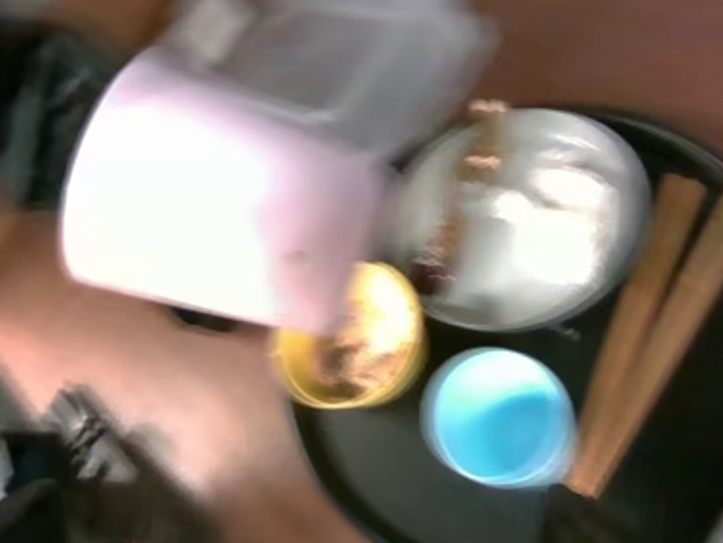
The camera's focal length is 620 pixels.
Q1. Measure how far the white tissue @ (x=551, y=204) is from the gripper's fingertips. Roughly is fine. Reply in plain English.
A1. About 398mm from the white tissue @ (x=551, y=204).

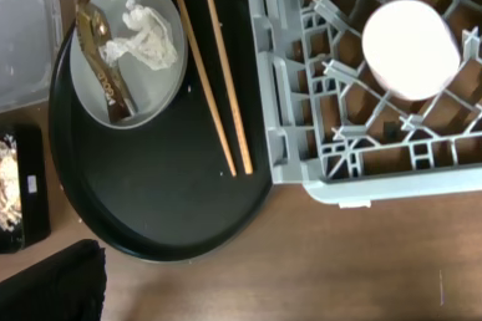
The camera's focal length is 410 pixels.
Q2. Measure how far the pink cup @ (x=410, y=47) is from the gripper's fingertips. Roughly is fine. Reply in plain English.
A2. About 219mm from the pink cup @ (x=410, y=47).

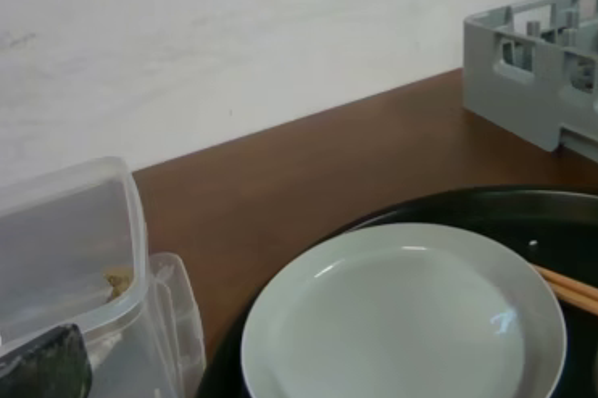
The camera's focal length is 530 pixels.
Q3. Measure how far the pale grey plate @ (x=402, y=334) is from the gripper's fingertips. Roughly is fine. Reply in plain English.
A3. About 244mm from the pale grey plate @ (x=402, y=334).

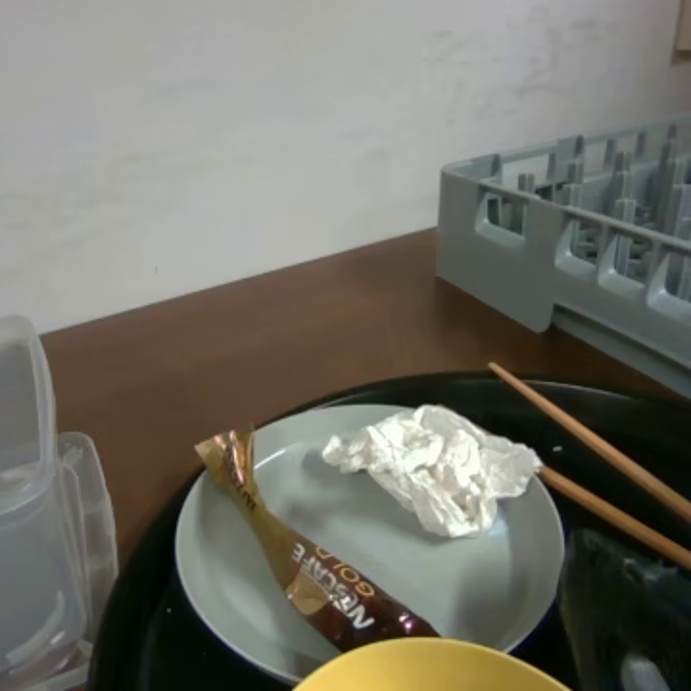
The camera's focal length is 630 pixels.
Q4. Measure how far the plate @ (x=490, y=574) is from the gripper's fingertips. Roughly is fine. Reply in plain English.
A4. About 240mm from the plate @ (x=490, y=574).

